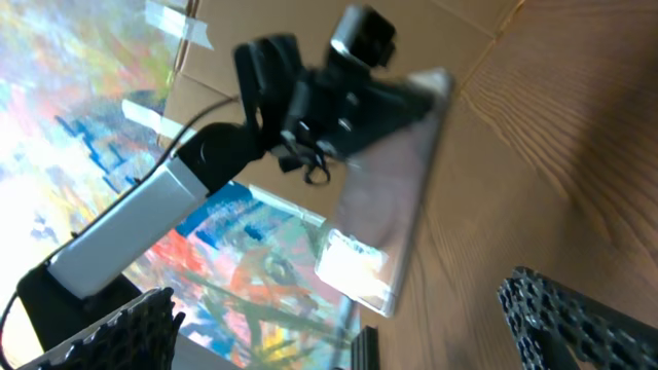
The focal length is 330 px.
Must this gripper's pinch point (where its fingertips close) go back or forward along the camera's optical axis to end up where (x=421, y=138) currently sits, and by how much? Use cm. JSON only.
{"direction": "forward", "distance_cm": 13.1}

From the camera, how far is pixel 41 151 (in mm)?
984

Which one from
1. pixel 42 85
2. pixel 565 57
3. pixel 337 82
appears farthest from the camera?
pixel 42 85

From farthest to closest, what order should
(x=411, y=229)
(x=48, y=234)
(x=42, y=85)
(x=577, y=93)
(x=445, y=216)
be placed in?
(x=48, y=234) > (x=42, y=85) > (x=445, y=216) > (x=577, y=93) > (x=411, y=229)

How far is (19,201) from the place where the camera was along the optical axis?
3.507ft

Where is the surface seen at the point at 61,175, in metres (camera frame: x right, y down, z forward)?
(-0.813, -0.025, 1.015)

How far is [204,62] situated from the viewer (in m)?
0.78

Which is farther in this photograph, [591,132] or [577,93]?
[577,93]

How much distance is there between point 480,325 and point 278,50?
1.242ft

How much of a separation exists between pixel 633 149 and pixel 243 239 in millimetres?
951

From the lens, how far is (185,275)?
1.16m

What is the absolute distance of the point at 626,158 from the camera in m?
0.31

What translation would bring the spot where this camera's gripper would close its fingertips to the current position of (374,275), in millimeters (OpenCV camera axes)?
(34, 29, 135)

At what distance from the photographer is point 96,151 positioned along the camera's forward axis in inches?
38.09

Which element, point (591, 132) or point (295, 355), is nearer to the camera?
point (591, 132)

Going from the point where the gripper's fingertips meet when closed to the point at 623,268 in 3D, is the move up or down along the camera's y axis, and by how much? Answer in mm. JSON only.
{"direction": "down", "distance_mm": 36}

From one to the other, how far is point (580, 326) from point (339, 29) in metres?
0.28

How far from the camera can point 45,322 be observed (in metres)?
0.31

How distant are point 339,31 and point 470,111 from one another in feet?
1.46

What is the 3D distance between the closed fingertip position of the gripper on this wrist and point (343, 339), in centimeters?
125.0

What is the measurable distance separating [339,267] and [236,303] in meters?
1.07

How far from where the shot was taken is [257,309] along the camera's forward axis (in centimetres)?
120.1

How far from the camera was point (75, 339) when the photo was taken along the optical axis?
2.55 inches

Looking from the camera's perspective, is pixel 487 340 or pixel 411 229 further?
pixel 487 340

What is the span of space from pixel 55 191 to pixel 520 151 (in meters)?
1.27

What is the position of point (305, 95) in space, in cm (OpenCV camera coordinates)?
(-1.6, -7.0, 26.4)

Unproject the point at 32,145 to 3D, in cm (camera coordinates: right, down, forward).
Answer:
(-86.7, -11.2, 97.6)
